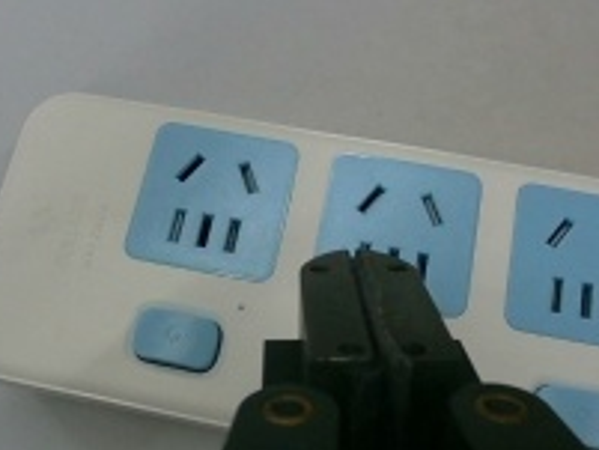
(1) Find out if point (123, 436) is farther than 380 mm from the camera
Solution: no
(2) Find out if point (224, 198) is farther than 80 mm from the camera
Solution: yes
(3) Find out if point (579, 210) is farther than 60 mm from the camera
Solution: yes
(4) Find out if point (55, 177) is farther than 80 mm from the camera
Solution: yes
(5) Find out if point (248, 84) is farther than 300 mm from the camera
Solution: no
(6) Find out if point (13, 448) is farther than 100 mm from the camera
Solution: yes
